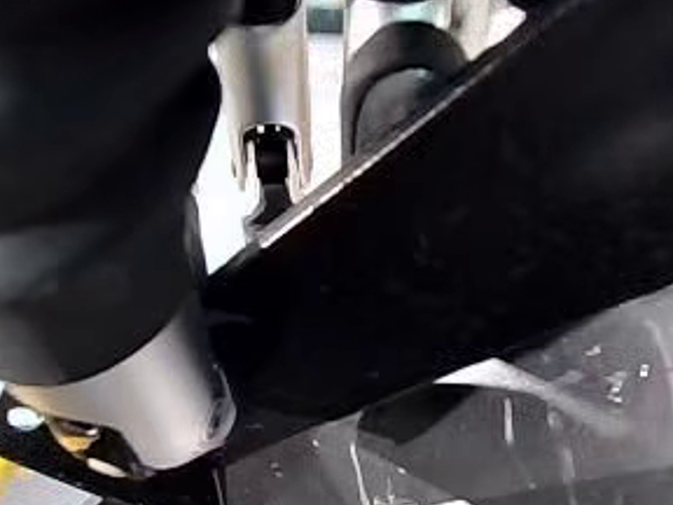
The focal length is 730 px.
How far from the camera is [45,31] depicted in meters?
0.061

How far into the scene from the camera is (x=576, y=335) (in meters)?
0.131

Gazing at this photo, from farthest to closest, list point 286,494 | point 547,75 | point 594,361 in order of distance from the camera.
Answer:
point 286,494 > point 594,361 > point 547,75

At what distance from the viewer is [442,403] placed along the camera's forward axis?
0.151 metres

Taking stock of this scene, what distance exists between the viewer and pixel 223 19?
71 millimetres

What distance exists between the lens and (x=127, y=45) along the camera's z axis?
6.4cm

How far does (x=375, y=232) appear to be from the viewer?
11.5 cm

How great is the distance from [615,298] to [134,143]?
3.45 inches

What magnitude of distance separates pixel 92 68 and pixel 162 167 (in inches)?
0.53

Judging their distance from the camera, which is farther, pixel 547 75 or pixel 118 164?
pixel 547 75

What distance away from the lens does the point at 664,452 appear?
11.2cm

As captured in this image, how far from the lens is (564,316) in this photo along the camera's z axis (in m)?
0.128

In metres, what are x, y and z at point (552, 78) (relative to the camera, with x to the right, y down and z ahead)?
(0.030, -0.024, 0.102)

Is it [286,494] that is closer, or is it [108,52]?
[108,52]

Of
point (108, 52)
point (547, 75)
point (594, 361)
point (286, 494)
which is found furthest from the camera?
point (286, 494)

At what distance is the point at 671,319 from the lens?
11.9 cm

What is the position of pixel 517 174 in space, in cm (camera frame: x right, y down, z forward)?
(2.7, -1.2, 11.2)

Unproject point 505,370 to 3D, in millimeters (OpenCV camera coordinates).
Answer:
(33, 23, 142)

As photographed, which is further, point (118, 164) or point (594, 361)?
point (594, 361)

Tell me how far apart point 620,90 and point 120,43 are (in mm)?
69

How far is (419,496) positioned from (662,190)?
0.253ft

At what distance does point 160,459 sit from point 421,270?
57 mm

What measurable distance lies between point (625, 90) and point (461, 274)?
40 millimetres
